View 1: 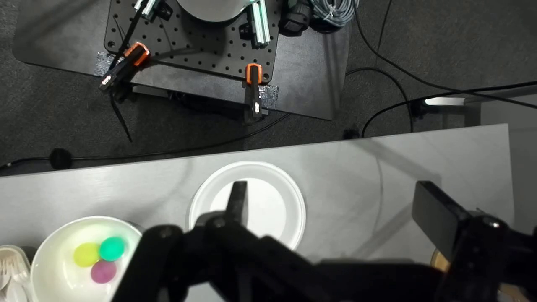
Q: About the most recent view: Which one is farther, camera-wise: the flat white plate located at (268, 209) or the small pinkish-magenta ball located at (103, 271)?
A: The flat white plate.
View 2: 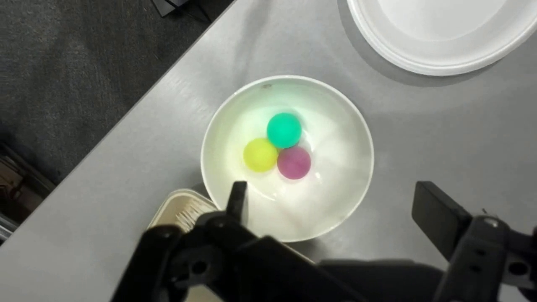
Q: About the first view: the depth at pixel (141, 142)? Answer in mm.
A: ~1313mm.
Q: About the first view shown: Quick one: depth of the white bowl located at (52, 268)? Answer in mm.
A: ~494mm.
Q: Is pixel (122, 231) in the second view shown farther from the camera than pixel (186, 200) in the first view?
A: No.
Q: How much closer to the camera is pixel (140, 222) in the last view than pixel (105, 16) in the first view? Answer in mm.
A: 136mm.
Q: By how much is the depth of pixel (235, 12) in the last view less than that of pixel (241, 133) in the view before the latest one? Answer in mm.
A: 1053mm.
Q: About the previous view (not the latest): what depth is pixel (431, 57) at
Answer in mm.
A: ~1595mm.
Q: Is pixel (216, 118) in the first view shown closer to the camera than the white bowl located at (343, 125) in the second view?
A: No.
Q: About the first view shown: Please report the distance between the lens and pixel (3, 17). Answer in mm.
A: ~1194mm.
